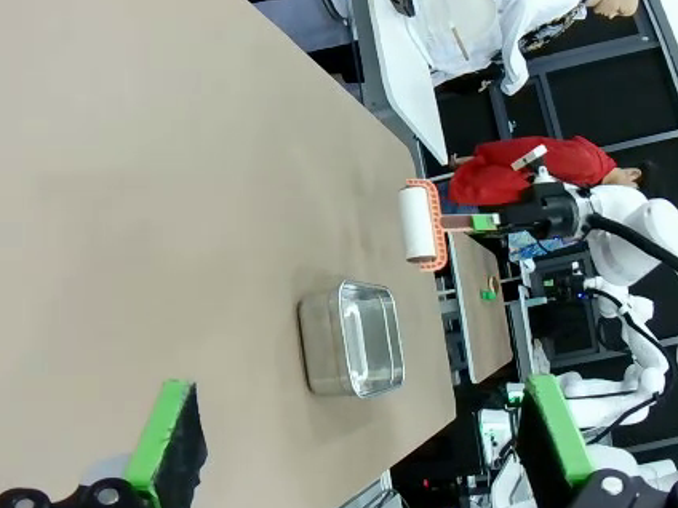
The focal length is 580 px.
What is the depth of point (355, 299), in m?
0.651
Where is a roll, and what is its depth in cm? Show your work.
Pixel: (416, 222)
Opposite edges: (412, 188), (422, 261)
Size in pixels = √((422 − 412)² + (261 − 188)²) = 74 px
Physical size ≈ 10.2 cm
Depth = focal length × physical size / size in pixels = 580 × 10.2 / 74 = 79.9 cm
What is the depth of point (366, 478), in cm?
67.4
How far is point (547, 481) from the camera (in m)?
0.115
